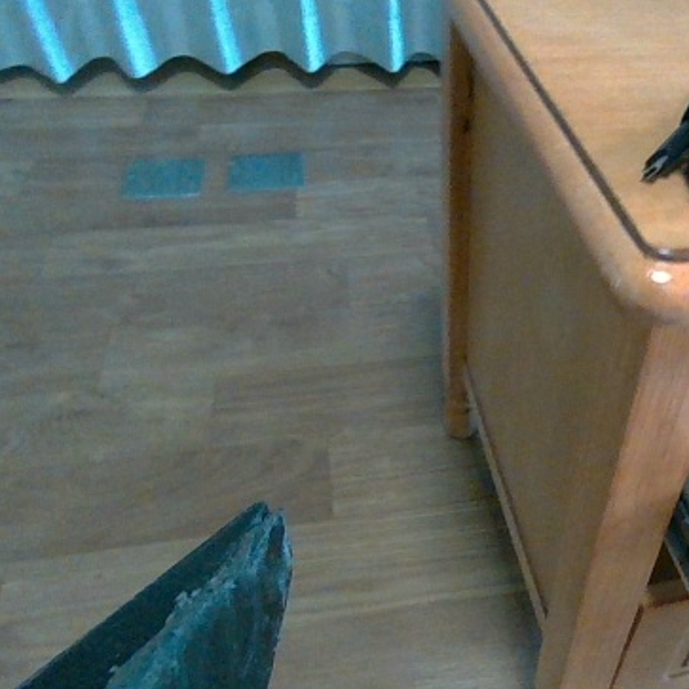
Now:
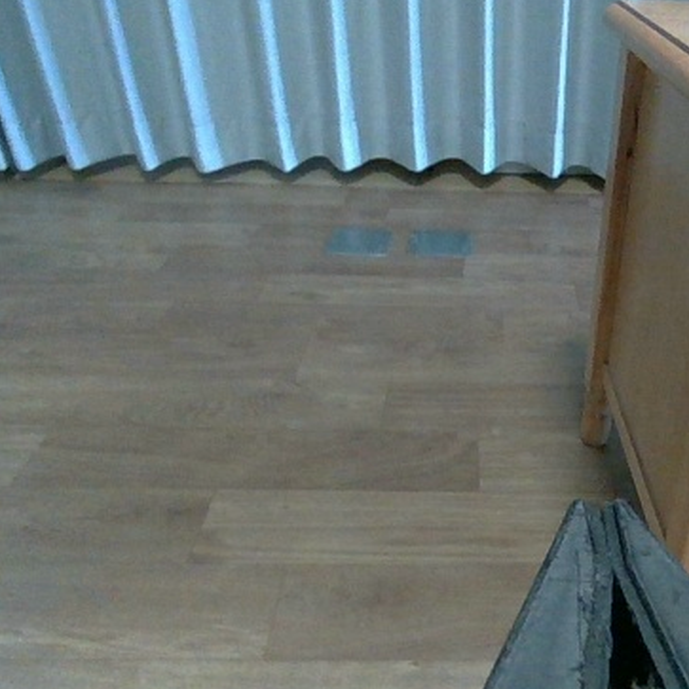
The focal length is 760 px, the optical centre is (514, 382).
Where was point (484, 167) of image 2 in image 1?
[311, 64]
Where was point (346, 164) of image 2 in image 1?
[137, 68]
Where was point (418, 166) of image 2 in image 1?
[229, 66]
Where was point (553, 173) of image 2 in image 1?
[393, 67]
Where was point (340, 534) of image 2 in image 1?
hidden
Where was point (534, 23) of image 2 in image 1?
out of view
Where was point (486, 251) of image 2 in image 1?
[320, 179]
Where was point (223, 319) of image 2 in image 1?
out of view
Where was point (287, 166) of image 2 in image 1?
[60, 74]
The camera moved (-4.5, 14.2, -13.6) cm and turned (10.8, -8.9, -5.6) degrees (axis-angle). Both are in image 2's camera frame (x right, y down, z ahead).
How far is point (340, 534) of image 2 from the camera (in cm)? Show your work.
In image 1: hidden, so can't triangulate
Depth by eye ≈ 82.9 cm
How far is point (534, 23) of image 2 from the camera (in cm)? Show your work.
In image 1: out of view, so can't triangulate
Depth by eye ≈ 164.4 cm
